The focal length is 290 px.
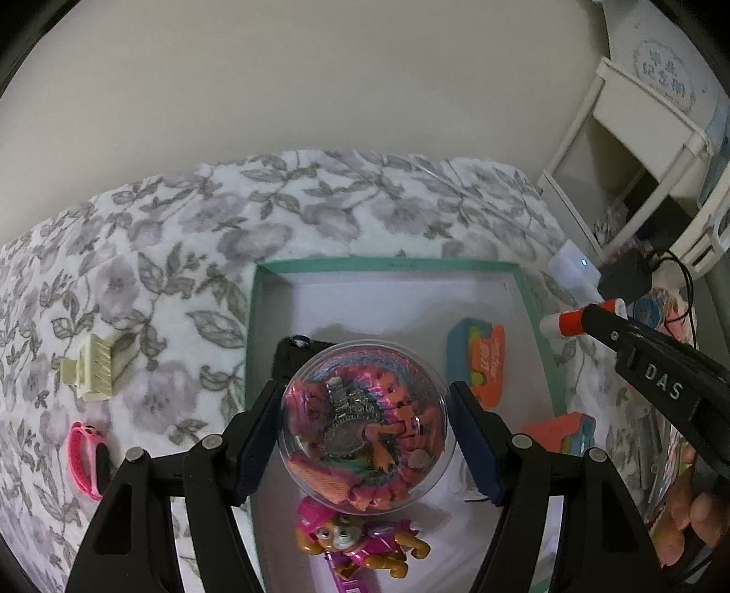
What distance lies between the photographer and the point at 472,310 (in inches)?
9.30

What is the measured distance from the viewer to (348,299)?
0.226m

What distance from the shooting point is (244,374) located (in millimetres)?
158

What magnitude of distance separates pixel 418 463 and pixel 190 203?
0.328 metres

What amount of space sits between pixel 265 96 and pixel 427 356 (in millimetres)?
344

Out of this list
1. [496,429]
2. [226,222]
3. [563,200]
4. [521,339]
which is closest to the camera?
[496,429]

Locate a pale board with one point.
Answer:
[661, 72]

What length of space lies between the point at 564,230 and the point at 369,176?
355 mm

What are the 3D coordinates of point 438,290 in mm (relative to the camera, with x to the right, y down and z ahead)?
(63, -6, 241)

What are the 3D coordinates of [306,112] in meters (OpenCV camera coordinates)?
(-0.073, -0.236, 0.302)

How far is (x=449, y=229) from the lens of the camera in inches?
11.31

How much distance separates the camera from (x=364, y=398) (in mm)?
101

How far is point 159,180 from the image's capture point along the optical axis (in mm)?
287

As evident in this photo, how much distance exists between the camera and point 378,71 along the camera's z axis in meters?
0.271

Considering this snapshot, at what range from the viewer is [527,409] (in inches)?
7.69

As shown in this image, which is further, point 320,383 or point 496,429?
point 320,383

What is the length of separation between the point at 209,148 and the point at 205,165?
2.6cm

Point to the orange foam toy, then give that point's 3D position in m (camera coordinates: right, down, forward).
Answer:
(476, 361), at (0.081, 0.046, 0.191)

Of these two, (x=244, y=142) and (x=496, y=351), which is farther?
(x=244, y=142)
